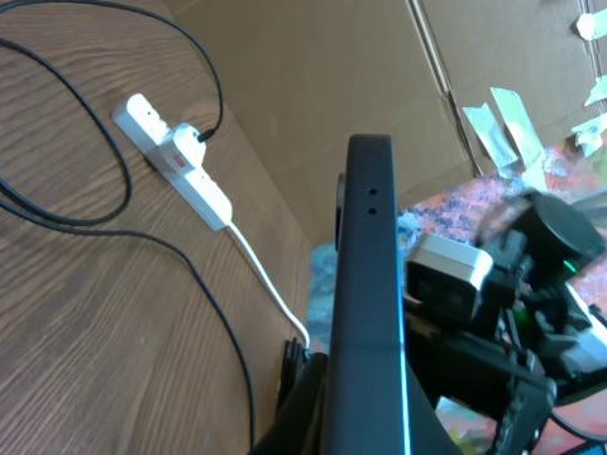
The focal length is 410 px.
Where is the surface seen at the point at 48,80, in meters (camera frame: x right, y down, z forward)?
(-0.255, -0.148, 0.435)

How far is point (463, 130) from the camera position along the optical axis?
90.8cm

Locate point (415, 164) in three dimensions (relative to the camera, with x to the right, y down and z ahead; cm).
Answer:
(26.6, -14.8, 95.3)

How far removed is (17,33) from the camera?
423 millimetres

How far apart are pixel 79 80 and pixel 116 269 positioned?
0.229m

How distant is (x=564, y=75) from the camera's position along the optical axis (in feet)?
2.762

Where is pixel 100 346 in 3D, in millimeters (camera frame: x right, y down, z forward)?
(-167, 99, 354)

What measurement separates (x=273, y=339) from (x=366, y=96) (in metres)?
0.549

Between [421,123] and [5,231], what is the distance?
795mm

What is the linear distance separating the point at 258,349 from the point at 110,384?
0.260 meters

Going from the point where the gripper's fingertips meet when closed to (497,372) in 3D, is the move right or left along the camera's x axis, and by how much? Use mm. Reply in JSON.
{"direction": "right", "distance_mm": 104}

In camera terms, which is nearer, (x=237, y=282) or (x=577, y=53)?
(x=237, y=282)

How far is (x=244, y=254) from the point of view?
26.72 inches

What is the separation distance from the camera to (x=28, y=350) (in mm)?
300

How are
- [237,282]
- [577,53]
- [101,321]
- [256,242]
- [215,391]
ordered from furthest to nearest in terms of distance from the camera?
[577,53], [256,242], [237,282], [215,391], [101,321]

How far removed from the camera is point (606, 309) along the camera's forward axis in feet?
3.721

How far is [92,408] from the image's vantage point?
32.3 centimetres

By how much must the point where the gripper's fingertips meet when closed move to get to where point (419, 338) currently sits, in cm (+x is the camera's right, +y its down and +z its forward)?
(6.6, 3.6, 15.9)

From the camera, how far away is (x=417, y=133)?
91.7 cm

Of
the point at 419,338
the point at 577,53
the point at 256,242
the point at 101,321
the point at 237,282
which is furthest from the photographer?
the point at 577,53

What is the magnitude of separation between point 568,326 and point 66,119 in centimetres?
50.7

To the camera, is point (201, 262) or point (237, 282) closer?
point (201, 262)

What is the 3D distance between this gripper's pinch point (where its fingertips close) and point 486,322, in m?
0.177

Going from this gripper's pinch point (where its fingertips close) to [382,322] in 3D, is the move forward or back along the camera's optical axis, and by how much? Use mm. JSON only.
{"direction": "back", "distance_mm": 25}

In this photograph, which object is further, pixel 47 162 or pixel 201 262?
pixel 201 262

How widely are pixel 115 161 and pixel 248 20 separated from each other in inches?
19.66

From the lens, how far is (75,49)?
19.56 inches
